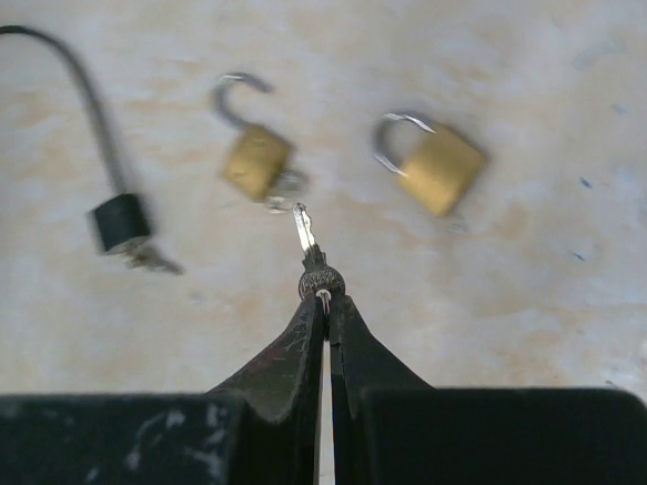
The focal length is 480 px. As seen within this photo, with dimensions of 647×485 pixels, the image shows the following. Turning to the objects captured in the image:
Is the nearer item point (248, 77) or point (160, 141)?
point (248, 77)

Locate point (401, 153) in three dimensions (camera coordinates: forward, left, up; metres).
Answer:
(0.250, -0.041, 0.047)

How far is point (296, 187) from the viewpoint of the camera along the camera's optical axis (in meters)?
0.277

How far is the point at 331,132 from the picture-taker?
0.877 ft

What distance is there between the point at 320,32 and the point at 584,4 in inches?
5.27

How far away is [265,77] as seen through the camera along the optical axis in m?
0.283

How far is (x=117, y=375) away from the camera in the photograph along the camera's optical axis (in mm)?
345

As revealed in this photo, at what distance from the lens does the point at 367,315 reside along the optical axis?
10.40 inches

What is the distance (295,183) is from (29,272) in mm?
240

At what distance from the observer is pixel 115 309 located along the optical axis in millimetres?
342

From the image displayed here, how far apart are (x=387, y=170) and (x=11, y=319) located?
327 millimetres

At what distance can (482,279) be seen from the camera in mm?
238

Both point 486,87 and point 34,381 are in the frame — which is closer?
point 486,87

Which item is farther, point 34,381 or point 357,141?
point 34,381

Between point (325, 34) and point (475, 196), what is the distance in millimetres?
123

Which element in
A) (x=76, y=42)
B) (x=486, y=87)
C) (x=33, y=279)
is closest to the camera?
(x=486, y=87)

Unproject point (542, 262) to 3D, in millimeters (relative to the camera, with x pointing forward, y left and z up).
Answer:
(226, -105, -10)

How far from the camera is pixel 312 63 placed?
270 millimetres

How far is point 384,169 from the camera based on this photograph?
256 mm

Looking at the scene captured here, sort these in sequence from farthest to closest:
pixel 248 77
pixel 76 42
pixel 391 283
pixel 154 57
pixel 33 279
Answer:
pixel 33 279 > pixel 76 42 > pixel 154 57 > pixel 248 77 > pixel 391 283

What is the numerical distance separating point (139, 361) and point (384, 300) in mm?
184

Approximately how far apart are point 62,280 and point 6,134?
0.126 m

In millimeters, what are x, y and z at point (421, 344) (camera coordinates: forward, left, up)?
(252, -52, -54)
